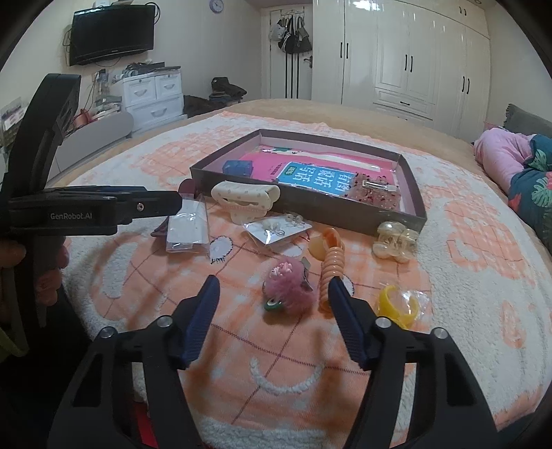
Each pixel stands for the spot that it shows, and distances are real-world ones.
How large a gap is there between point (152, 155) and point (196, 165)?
23.7 cm

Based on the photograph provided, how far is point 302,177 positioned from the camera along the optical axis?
12.44 inches

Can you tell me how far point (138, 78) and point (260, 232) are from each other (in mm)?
1601

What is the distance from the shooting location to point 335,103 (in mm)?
2251

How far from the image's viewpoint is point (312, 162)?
368mm

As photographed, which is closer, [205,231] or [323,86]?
[205,231]

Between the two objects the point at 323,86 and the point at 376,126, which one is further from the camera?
the point at 323,86

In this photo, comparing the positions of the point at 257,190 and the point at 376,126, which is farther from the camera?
the point at 376,126

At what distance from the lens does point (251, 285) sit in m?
0.164

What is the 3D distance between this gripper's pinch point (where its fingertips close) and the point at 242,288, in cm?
4.2

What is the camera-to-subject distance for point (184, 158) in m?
0.394

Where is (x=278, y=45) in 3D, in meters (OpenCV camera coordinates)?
(0.069, -2.827, 2.402)

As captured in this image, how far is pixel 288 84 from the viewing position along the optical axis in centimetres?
276.3

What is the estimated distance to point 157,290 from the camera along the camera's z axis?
154 mm

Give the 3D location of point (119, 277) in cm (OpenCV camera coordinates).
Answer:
(-15.0, 4.8, 16.2)

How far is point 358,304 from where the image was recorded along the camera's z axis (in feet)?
0.283

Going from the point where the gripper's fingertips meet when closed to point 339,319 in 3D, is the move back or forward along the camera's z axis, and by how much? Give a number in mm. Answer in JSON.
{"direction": "back", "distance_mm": 35}

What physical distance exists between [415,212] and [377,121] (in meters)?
0.952

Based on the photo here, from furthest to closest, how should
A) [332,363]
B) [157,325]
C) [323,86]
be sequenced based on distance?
1. [323,86]
2. [332,363]
3. [157,325]

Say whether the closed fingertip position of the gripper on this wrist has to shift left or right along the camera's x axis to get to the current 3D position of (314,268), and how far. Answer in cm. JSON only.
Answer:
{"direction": "right", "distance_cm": 3.4}

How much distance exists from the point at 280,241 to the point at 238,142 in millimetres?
255

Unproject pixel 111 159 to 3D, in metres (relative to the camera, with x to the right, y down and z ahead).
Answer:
(-0.433, -0.181, 0.420)

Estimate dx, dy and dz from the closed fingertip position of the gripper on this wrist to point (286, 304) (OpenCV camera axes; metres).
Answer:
(0.007, 0.014, 0.005)

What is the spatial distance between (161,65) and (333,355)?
1.985 meters

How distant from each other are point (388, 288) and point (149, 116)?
1.694 metres

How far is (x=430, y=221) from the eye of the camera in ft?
0.770

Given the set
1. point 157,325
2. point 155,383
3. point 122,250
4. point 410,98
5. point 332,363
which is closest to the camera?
point 155,383
